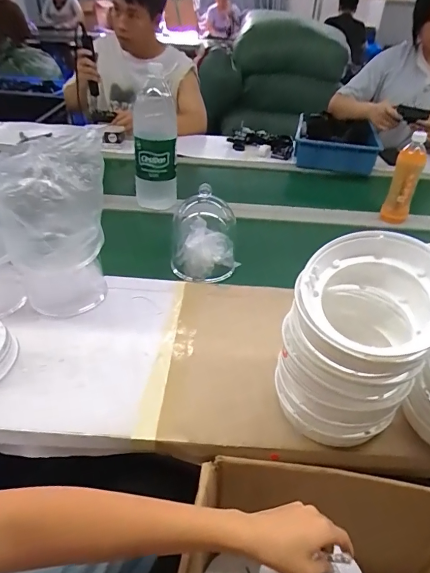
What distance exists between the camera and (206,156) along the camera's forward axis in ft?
4.25

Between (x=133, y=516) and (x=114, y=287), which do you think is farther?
(x=114, y=287)

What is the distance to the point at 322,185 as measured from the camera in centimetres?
125.9

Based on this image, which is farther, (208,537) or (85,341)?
(85,341)

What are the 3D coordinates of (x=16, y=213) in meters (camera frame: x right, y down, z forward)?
(-0.281, -0.104, 0.559)

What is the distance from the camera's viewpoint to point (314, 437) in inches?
19.23

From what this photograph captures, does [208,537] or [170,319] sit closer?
[208,537]

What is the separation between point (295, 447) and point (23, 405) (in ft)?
1.18

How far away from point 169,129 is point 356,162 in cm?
61.3

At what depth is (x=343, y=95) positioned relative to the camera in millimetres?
1379

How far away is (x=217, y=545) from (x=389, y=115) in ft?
4.13

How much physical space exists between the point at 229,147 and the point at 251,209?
0.43m

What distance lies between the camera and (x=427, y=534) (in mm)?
514

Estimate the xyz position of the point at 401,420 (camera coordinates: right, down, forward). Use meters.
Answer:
(0.238, 0.171, 0.505)

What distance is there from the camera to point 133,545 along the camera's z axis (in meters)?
0.35

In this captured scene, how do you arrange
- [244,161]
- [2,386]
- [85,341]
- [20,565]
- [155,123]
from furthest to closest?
[244,161] > [155,123] > [85,341] > [2,386] > [20,565]

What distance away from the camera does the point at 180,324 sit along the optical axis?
68.8cm

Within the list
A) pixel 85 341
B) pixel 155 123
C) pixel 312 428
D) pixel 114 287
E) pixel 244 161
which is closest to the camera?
pixel 312 428

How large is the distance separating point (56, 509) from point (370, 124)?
4.292ft

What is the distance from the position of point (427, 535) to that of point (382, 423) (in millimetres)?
184

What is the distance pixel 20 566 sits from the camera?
32.0 centimetres

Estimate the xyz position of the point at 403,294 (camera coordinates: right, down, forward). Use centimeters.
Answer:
(22.3, 1.0, 46.8)

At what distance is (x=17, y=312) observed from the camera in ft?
2.15
